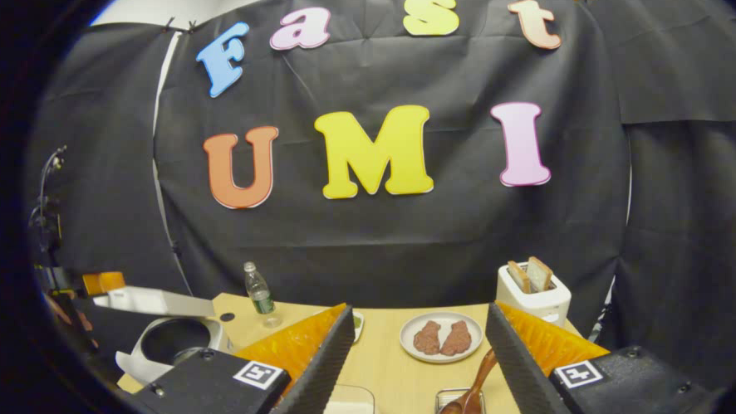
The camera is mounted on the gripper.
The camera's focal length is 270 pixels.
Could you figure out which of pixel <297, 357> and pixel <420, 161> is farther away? pixel <420, 161>
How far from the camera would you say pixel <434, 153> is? approx. 0.802 m
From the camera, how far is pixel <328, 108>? approx. 0.836 m
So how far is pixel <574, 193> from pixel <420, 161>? approx. 0.554 m
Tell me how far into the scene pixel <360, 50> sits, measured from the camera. approx. 0.795 m
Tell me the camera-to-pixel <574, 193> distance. approx. 0.715 m
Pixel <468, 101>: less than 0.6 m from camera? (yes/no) no
